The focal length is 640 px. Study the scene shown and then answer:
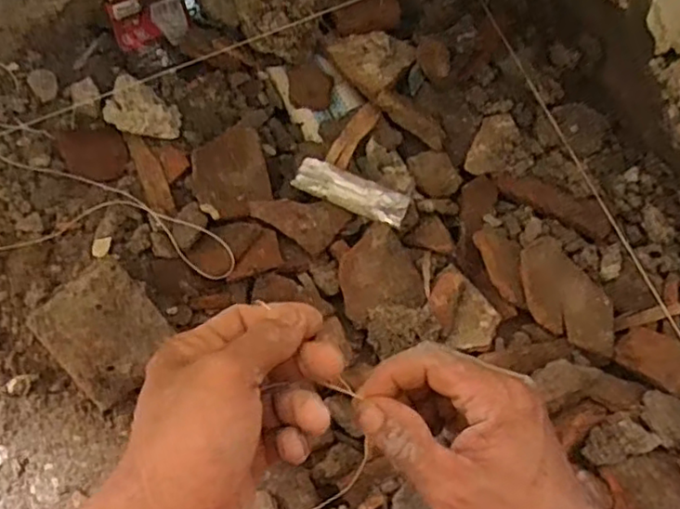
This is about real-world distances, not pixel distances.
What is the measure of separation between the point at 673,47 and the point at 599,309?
0.688 ft

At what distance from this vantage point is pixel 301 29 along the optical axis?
55.0cm

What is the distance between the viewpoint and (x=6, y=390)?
47.9 centimetres

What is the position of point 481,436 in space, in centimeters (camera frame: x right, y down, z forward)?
(6.3, 8.1, 28.7)

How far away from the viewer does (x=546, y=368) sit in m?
0.494

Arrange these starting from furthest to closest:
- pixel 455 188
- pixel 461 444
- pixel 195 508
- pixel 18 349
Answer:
pixel 455 188
pixel 18 349
pixel 461 444
pixel 195 508

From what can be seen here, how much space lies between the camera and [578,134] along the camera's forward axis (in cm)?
57.0

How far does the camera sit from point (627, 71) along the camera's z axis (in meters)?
0.560

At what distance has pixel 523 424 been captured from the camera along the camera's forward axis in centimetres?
28.3

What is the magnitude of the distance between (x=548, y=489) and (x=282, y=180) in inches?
14.55

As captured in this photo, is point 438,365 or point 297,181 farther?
point 297,181

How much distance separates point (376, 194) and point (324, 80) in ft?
0.423

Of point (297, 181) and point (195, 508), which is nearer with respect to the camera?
point (195, 508)

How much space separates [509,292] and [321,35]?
0.285m

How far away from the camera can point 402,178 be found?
53.4 centimetres

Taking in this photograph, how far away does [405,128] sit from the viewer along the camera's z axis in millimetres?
562

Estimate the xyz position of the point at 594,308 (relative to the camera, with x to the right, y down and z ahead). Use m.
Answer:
(0.204, 0.044, 0.516)

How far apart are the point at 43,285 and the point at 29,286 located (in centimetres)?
1.0

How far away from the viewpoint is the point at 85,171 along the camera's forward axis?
0.538 metres

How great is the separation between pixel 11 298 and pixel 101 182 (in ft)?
0.382

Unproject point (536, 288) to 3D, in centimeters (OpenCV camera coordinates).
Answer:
(15.5, 2.7, 50.8)

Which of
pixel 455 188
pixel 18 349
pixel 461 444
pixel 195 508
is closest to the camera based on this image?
pixel 195 508

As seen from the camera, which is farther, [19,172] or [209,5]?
[209,5]
